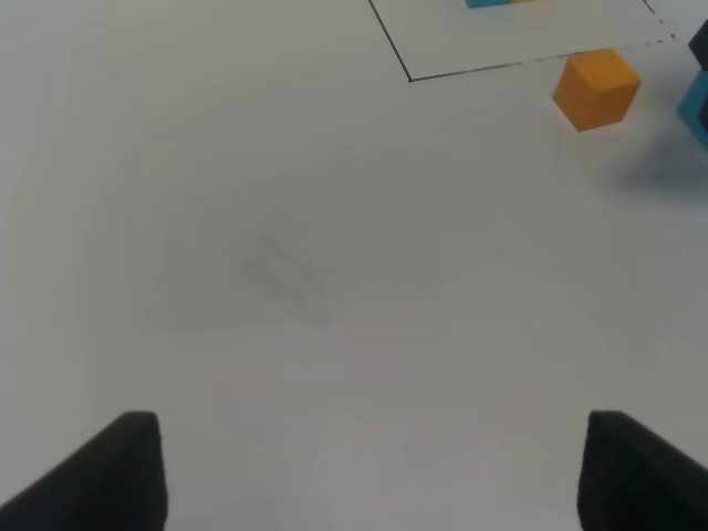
Query: How far sideways, vertically and forward or back is the orange cube from the tool tip? [cm] Don't use digits.
Result: Right: sixteen centimetres / up: one centimetre / forward: thirty-eight centimetres
